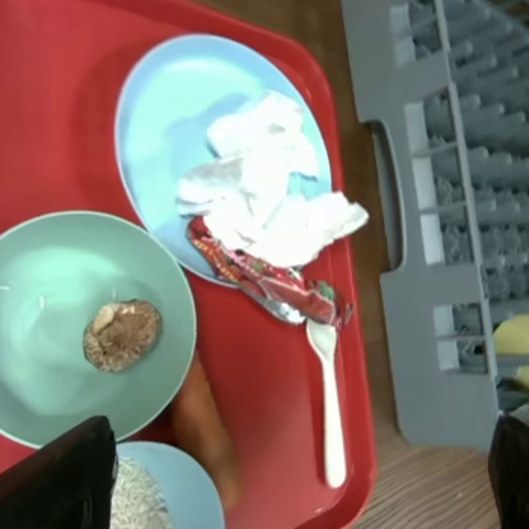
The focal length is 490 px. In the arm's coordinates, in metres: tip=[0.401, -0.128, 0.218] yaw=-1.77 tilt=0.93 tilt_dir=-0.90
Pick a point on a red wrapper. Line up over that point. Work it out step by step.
Red wrapper: at (271, 283)
Going straight down, the gripper lands at: (30, 389)
Error right in the picture ≈ 0.143 m
Error up in the picture ≈ 0.073 m
Picture right, in the arm's axes = (cos(yaw), sin(yaw)) = (cos(-1.77), sin(-1.77)) = (-0.198, -0.980)
Picture up, in the arm's axes = (-sin(yaw), cos(yaw)) = (0.980, -0.198)
Move = error right * picture right + error up * picture up = 0.143 * (-0.198, -0.980) + 0.073 * (0.980, -0.198) = (0.043, -0.155) m
New position = tip + move = (0.401, -0.128) + (0.043, -0.155) = (0.444, -0.283) m
Distance to move = sqrt(0.043^2 + (-0.155)^2) = 0.161 m
Already lined up (within 0.02 m)? 0.161 >= 0.02, so no
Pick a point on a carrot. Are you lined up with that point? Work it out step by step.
Carrot: at (204, 442)
Going straight down, the gripper lands at: (30, 389)
Error right in the picture ≈ 0.093 m
Error up in the picture ≈ -0.031 m
Picture right, in the arm's axes = (cos(yaw), sin(yaw)) = (cos(-1.77), sin(-1.77)) = (-0.198, -0.980)
Picture up, in the arm's axes = (-sin(yaw), cos(yaw)) = (0.980, -0.198)
Move = error right * picture right + error up * picture up = 0.093 * (-0.198, -0.980) + (-0.031) * (0.980, -0.198) = (-0.049, -0.085) m
New position = tip + move = (0.401, -0.128) + (-0.049, -0.085) = (0.352, -0.213) m
Distance to move = sqrt((-0.049)^2 + (-0.085)^2) = 0.098 m
Lined up (within 0.02 m)? 0.098 >= 0.02, so no
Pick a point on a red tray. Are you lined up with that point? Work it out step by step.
Red tray: at (26, 56)
Going straight down, the gripper lands at: (30, 389)
Error right in the picture ≈ -0.024 m
Error up in the picture ≈ 0.190 m
Picture right, in the arm's axes = (cos(yaw), sin(yaw)) = (cos(-1.77), sin(-1.77)) = (-0.198, -0.980)
Picture up, in the arm's axes = (-sin(yaw), cos(yaw)) = (0.980, -0.198)
Move = error right * picture right + error up * picture up = -0.024 * (-0.198, -0.980) + 0.190 * (0.980, -0.198) = (0.191, -0.014) m
New position = tip + move = (0.401, -0.128) + (0.191, -0.014) = (0.592, -0.142) m
Distance to move = sqrt(0.191^2 + (-0.014)^2) = 0.192 m
Lined up (within 0.02 m)? 0.192 >= 0.02, so no
